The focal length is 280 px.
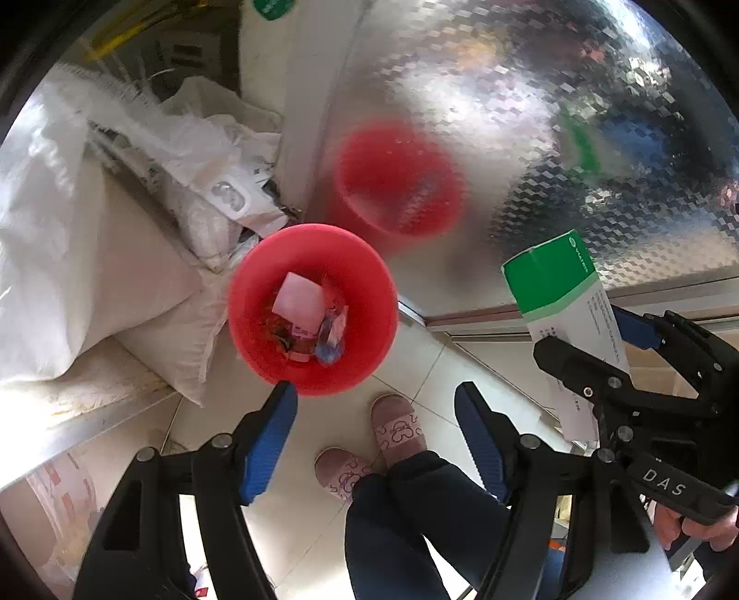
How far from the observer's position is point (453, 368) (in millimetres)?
674

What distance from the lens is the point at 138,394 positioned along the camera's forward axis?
257 millimetres

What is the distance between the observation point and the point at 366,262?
385 millimetres

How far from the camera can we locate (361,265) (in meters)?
0.398

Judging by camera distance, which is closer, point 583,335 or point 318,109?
point 583,335

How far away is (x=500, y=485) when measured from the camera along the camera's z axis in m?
0.064

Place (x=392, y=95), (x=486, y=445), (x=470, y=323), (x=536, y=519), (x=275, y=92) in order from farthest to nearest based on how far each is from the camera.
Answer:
(x=470, y=323) > (x=275, y=92) > (x=392, y=95) > (x=486, y=445) > (x=536, y=519)

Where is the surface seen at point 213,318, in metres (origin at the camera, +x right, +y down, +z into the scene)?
(-0.253, 0.013, 0.395)

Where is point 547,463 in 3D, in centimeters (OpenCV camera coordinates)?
(5.0, 4.4, 6.1)

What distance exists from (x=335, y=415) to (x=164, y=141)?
22.40 inches

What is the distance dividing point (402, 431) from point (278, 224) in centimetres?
48.8

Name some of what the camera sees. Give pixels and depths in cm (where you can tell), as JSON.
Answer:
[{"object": "red round bin", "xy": [259, 333]}, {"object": "box", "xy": [554, 286]}, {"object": "tiled floor", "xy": [430, 356], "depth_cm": 65.7}, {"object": "shiny patterned metal panel", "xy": [531, 116], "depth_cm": 11.6}, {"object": "white paper scrap", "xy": [298, 298], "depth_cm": 45.6}]

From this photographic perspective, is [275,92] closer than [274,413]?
No

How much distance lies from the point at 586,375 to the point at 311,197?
0.345 meters

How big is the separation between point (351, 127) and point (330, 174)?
8.4 cm

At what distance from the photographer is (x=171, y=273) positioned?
0.989 feet

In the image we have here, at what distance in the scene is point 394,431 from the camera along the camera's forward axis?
578mm

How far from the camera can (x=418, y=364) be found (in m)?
0.647
